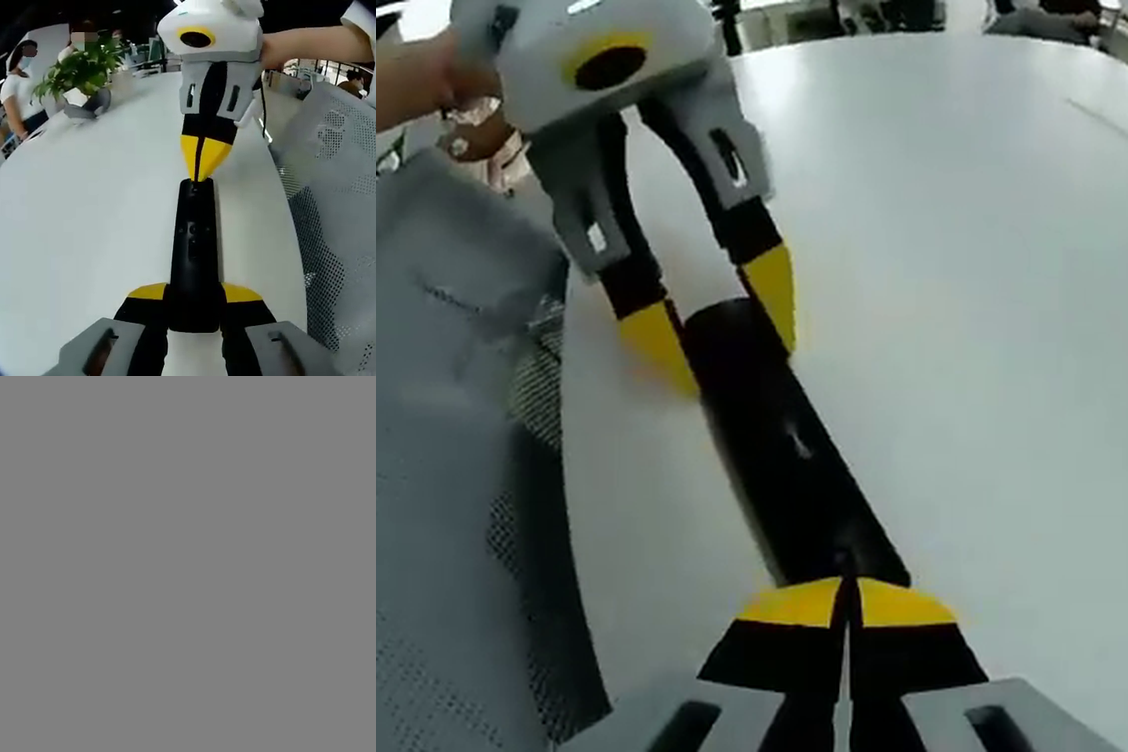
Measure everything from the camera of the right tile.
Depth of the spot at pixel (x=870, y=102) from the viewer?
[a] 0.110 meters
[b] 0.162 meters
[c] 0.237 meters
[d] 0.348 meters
d
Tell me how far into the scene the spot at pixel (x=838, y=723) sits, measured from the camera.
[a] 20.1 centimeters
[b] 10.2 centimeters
b
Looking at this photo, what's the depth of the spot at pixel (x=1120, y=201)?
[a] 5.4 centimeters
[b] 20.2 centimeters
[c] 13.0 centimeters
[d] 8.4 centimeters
b
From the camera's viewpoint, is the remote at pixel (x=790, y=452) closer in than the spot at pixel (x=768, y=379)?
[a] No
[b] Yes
b
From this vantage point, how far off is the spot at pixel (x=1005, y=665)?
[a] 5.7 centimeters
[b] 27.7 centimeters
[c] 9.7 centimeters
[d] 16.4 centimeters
c
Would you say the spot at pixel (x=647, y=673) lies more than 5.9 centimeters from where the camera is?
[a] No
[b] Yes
b
